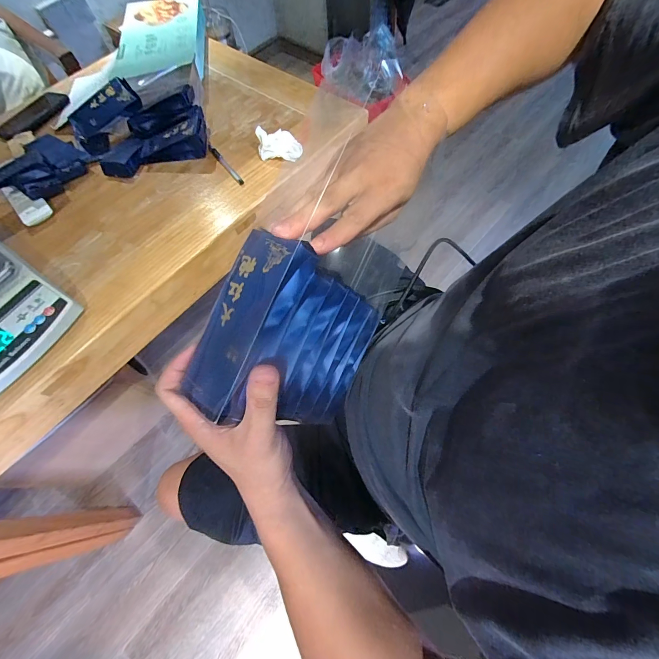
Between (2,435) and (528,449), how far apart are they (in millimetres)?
641

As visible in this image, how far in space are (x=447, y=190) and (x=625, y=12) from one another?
57.87 inches

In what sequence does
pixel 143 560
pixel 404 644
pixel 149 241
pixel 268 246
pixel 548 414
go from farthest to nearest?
pixel 143 560 → pixel 149 241 → pixel 404 644 → pixel 268 246 → pixel 548 414

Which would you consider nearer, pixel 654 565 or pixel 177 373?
pixel 654 565

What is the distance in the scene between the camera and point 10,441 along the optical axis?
471 mm

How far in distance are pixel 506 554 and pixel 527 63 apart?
1.289ft

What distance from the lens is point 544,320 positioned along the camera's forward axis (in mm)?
210

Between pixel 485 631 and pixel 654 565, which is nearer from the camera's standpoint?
pixel 654 565

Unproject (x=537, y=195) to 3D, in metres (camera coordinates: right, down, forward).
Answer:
(1.020, -0.659, 1.560)

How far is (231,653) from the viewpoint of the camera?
852mm

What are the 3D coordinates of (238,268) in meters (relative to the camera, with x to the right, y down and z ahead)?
(-0.069, -0.046, 0.241)

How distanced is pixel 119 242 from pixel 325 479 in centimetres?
52.4

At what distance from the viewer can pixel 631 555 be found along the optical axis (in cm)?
13.1

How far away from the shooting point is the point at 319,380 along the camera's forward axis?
0.308 meters

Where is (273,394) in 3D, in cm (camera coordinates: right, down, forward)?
(-4.0, 4.7, 22.7)

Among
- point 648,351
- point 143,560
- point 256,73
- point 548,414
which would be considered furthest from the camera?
point 143,560

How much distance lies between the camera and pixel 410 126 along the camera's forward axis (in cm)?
27.9

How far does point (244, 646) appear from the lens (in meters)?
0.854

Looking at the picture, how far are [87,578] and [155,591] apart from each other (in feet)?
0.669

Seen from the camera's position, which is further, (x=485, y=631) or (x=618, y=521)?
(x=485, y=631)

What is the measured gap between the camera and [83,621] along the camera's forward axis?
0.889 m

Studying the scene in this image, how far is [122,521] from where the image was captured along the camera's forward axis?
0.901 m

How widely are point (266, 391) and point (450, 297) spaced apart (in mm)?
238
